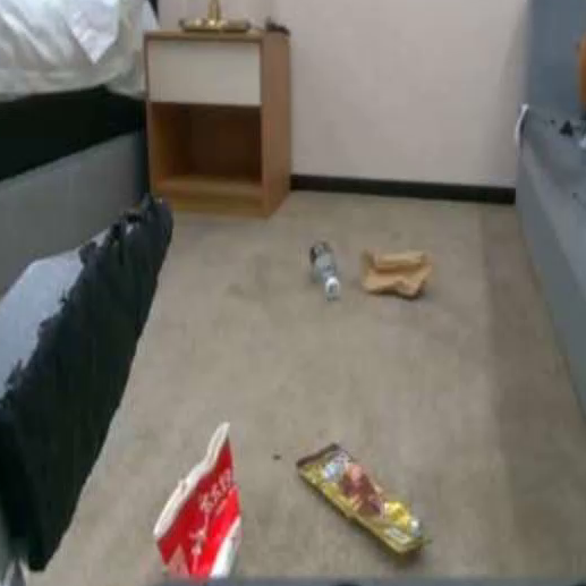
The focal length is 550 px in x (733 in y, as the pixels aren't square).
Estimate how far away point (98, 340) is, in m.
0.081
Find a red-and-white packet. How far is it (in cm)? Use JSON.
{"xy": [200, 527], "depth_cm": 63.9}
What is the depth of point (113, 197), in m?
1.686
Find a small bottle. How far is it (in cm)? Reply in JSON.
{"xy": [324, 263], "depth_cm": 133.5}
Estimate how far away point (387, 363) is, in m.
1.050
